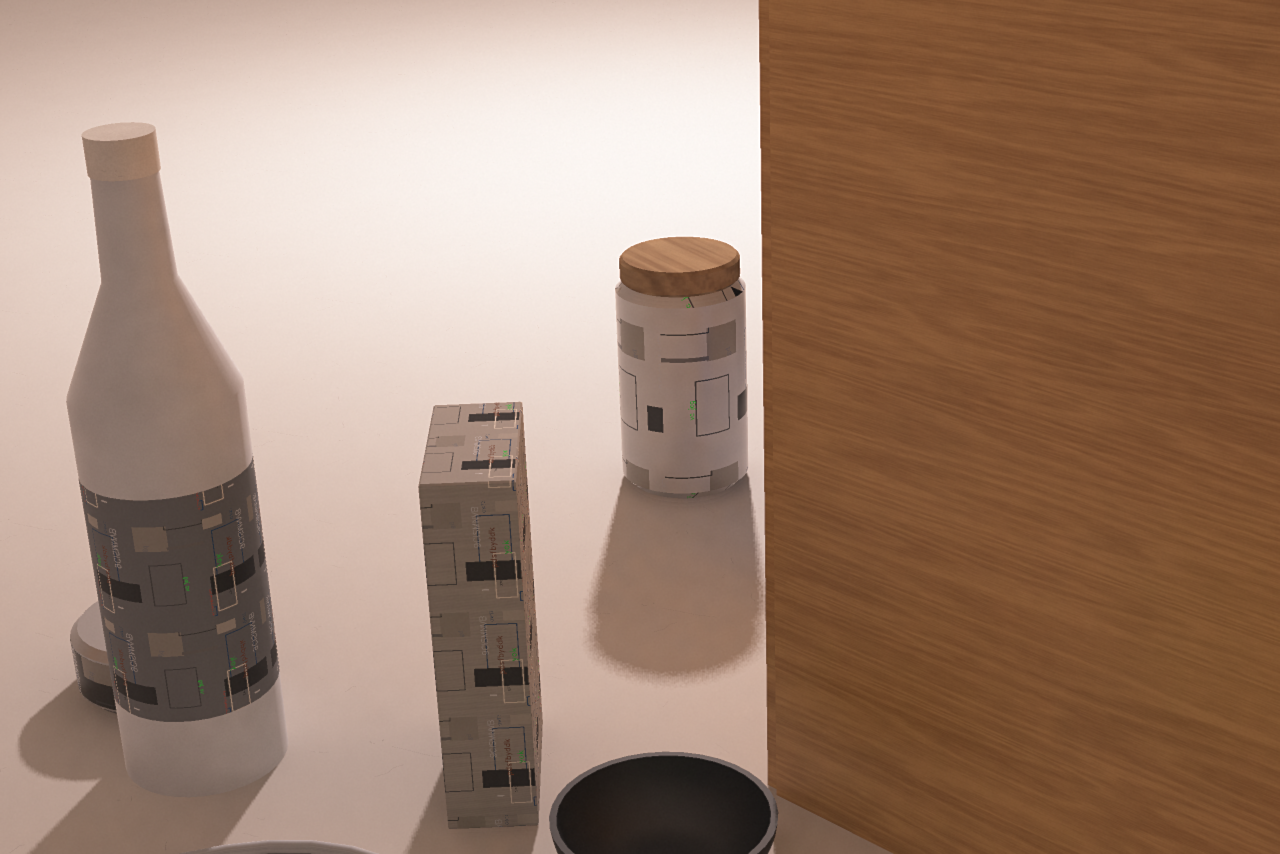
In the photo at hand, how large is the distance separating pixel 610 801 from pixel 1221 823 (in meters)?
0.265

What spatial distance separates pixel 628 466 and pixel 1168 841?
512mm

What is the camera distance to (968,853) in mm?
805

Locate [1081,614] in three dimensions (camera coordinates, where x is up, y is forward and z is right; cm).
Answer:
(-6.9, 72.4, 16.3)

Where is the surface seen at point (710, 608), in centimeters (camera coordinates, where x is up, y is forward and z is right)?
(-9.7, 104.3, 3.8)

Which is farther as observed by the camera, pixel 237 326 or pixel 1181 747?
pixel 237 326

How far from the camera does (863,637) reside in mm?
810

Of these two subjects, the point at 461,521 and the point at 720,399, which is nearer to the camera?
the point at 461,521

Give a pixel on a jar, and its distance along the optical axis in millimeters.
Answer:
(682,366), 1130 millimeters

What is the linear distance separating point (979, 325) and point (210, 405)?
330 mm

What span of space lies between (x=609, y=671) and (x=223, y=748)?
0.200 metres

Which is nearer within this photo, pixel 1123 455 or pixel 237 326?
pixel 1123 455

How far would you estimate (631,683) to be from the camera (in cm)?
97.5

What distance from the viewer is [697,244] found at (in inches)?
45.63

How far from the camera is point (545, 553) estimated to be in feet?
3.640

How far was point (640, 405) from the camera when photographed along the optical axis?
1150mm

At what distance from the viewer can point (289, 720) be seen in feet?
3.130

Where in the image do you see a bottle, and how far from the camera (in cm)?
[170, 501], 83.8 cm

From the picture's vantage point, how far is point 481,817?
2.829ft
